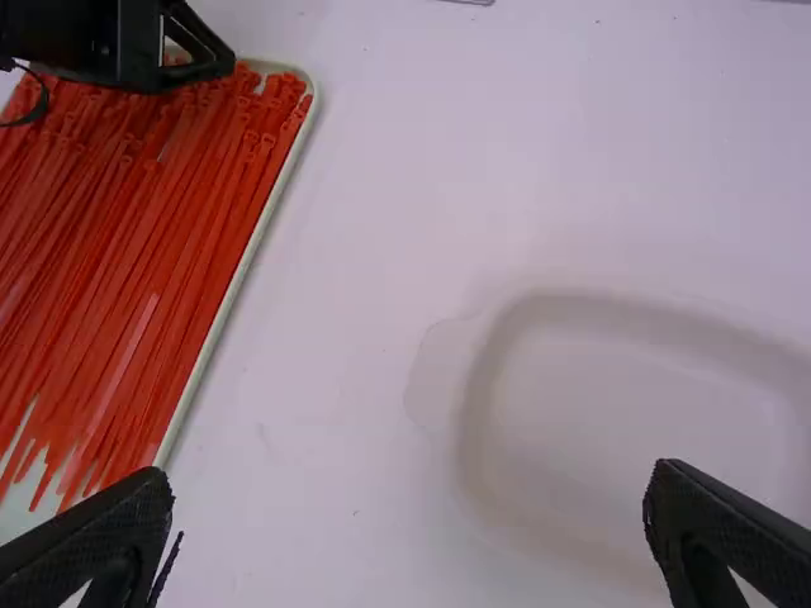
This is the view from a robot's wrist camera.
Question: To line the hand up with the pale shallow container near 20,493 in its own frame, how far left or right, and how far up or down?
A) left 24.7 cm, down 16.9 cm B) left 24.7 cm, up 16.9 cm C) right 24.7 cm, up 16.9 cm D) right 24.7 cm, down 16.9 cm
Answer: A

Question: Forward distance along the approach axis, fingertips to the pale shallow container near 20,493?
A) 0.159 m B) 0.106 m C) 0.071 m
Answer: A

